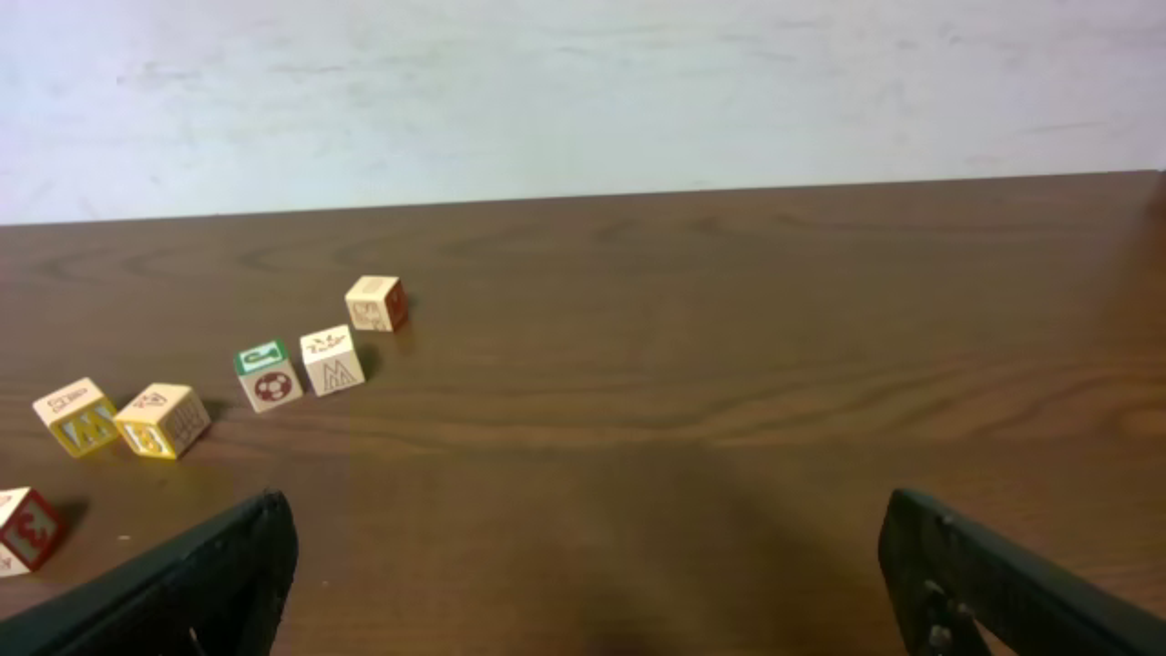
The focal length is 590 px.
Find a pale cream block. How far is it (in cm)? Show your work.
Position in the image: (330, 348)
Endpoints: (322, 332), (339, 388)
Apparent size = sqrt((339 - 322)^2 + (388 - 332)^2) = 59 px
Real size: about 3.7 cm
Distance from the camera = focal length * real size / apparent size = 590 * 3.7 / 59 = 37.0 cm
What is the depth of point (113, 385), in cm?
39.5
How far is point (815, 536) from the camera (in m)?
0.267
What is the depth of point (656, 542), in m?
0.272
